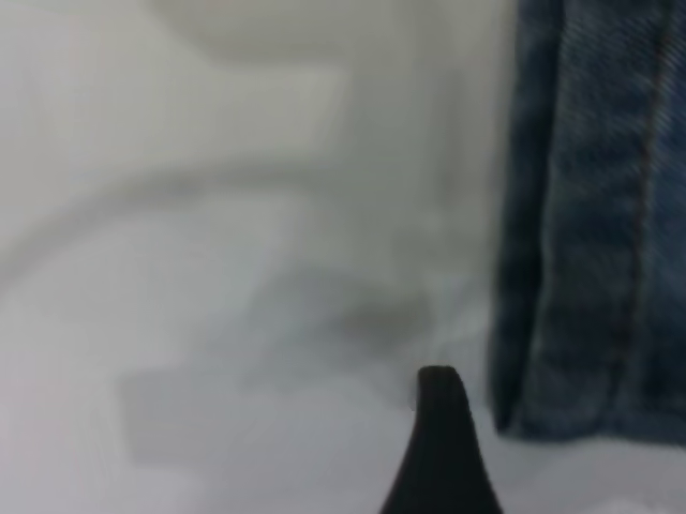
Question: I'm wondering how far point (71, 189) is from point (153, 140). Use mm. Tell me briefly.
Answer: The 3D distance between point (153, 140) and point (71, 189) comes to 18 millimeters.

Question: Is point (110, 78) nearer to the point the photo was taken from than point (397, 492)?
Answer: No

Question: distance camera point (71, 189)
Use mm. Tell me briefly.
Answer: The distance from the camera to point (71, 189) is 119 millimeters.

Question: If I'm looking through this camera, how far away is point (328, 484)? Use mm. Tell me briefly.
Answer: In camera coordinates, point (328, 484) has a depth of 138 millimeters.

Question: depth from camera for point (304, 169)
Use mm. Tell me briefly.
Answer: Looking through the camera, point (304, 169) is about 118 millimeters away.

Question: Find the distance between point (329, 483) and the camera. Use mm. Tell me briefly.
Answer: The estimated depth of point (329, 483) from the camera is 138 millimeters.

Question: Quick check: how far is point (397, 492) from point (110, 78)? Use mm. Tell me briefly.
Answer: distance from point (397, 492) to point (110, 78) is roughly 83 millimeters

